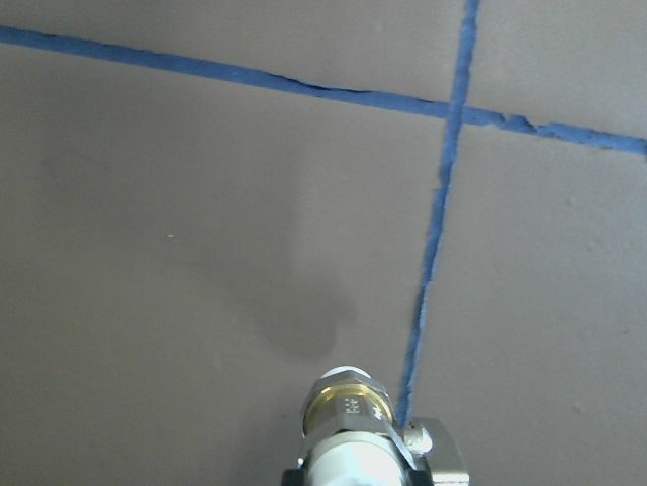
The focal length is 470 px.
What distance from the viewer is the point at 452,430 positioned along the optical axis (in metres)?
0.286

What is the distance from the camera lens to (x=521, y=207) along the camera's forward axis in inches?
11.36

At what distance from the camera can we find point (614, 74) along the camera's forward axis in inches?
11.48

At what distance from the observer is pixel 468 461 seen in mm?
287

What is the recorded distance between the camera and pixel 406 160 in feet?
0.936

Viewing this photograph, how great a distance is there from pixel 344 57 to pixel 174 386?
0.221 metres

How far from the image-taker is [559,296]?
29.0cm

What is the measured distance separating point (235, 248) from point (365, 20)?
0.158 m

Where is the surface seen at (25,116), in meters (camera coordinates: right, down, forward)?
(-0.175, -0.076, 0.275)

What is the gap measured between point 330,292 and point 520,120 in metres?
0.157

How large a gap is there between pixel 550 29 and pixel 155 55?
241 mm

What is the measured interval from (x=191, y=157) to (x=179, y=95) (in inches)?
1.47

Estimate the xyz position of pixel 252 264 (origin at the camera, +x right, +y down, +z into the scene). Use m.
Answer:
(-0.043, 0.011, 0.281)

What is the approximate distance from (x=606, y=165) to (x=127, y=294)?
301 millimetres

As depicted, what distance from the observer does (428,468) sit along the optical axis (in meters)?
0.189

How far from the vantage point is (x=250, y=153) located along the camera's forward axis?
0.281m

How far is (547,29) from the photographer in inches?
11.40

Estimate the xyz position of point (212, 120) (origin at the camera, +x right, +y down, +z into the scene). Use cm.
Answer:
(-6.6, -7.4, 28.0)
